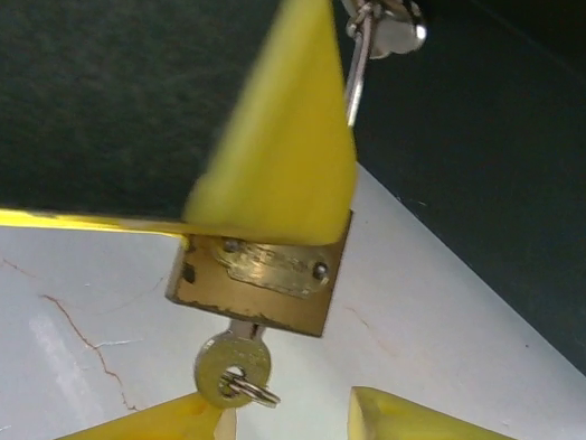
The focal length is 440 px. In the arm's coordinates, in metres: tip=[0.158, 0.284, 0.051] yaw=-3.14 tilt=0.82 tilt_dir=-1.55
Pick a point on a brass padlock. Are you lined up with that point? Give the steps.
Brass padlock: at (261, 278)
Where the gripper would land if lowered straight down: (293, 409)
Error right in the picture ≈ -0.005 m
Error up in the picture ≈ 0.019 m
Picture right, in the arm's axes = (cos(yaw), sin(yaw)) = (cos(-3.14), sin(-3.14)) = (-1.000, -0.002)
Picture up, in the arm's axes = (-sin(yaw), cos(yaw)) = (0.002, -1.000)
Move = error right × picture right + error up × picture up = -0.005 × (-1.000, -0.002) + 0.019 × (0.002, -1.000) = (0.005, -0.019) m
Goal = tip + move = (0.158, 0.284) + (0.005, -0.019) = (0.163, 0.265) m
Length of the move = √(0.005² + (-0.019)²) = 0.01965 m
Lined up (within 0.02 m)? 0.01965 < 0.02, so yes
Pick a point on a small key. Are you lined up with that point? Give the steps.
Small key: at (230, 368)
Where the gripper would land if lowered straight down: (293, 409)
Error right in the picture ≈ -0.011 m
Error up in the picture ≈ 0.006 m
Picture right, in the arm's axes = (cos(yaw), sin(yaw)) = (cos(-3.14), sin(-3.14)) = (-1.000, -0.002)
Picture up, in the arm's axes = (-sin(yaw), cos(yaw)) = (0.002, -1.000)
Move = error right × picture right + error up × picture up = -0.011 × (-1.000, -0.002) + 0.006 × (0.002, -1.000) = (0.011, -0.006) m
Goal = tip + move = (0.158, 0.284) + (0.011, -0.006) = (0.169, 0.278) m
Length of the move = √(0.011² + (-0.006)²) = 0.013 m
Lined up (within 0.02 m)? 0.013 < 0.02, so yes
